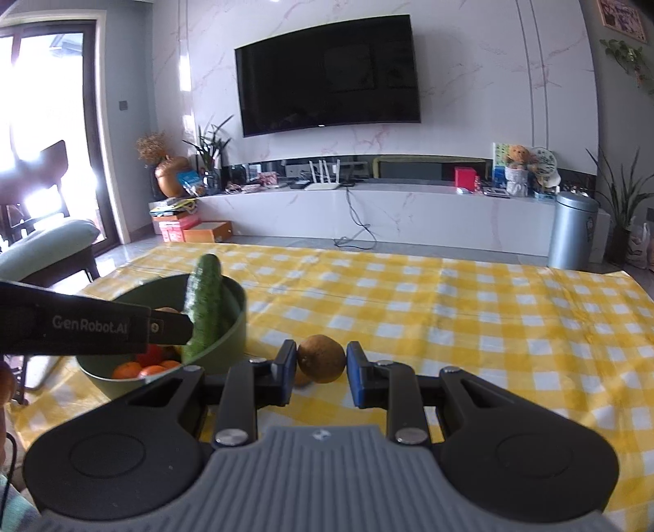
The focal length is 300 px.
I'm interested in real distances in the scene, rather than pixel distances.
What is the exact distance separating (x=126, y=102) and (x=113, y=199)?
949 mm

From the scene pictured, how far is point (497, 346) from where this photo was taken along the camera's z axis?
308 millimetres

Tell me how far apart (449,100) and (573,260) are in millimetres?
1142

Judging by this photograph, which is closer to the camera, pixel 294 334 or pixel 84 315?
pixel 84 315

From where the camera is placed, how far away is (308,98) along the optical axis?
1721mm

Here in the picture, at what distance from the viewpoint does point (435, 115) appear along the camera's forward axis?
5.156 feet

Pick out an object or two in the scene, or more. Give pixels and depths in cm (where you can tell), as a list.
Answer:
- brown kiwi (321, 358): 13.1 cm
- bowl (236, 322)

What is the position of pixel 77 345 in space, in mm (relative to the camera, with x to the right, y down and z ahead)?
(-81, 23, 76)

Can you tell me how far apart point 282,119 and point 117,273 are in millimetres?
1618

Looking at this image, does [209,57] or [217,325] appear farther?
[209,57]

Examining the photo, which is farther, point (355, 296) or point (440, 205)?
point (440, 205)

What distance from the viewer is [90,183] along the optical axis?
212.0 cm

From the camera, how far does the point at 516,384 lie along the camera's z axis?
0.250 meters

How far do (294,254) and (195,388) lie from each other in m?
0.533

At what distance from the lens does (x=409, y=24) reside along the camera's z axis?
1.277m

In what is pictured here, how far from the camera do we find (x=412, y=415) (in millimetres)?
66

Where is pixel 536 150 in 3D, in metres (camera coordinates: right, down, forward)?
(1.278, -0.740, 1.382)

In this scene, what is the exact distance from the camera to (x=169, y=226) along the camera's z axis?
7.080ft
